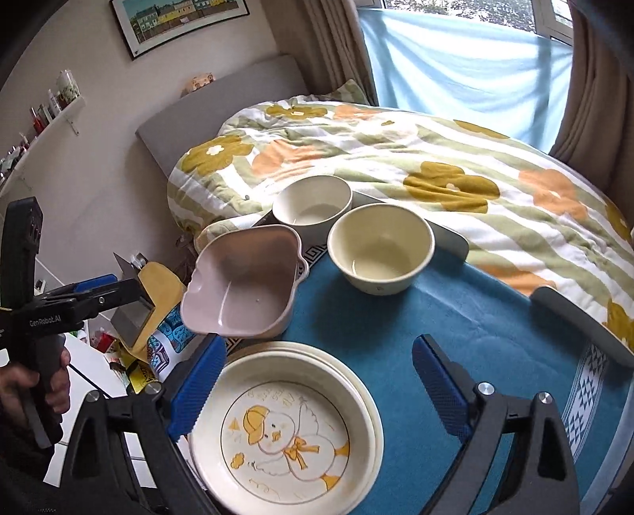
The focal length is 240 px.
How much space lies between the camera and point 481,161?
62.6 centimetres

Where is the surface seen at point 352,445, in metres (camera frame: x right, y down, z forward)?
(0.028, 0.146, 0.164)

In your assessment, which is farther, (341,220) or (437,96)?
(437,96)

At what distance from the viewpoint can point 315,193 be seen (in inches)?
14.29

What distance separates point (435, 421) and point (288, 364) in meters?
0.153

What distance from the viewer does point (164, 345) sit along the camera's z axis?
29.6 cm

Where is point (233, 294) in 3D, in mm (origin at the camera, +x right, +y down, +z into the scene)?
(-117, 34, 324)

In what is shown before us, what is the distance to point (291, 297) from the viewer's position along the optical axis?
22.7cm

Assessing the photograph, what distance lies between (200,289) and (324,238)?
17.8 cm

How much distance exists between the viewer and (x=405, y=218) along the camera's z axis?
0.266 metres

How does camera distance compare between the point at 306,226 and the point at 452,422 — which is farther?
the point at 306,226

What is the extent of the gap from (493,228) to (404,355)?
1.444 ft

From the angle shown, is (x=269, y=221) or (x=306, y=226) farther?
(x=269, y=221)

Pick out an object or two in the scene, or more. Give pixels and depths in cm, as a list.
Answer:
- plates [289, 427]: 19.0 cm
- pink bowl [246, 285]: 33.0 cm

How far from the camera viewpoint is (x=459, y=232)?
1.572 ft

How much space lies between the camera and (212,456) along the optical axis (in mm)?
173

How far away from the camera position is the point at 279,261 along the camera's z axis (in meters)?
0.320

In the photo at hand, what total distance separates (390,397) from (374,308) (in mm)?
101
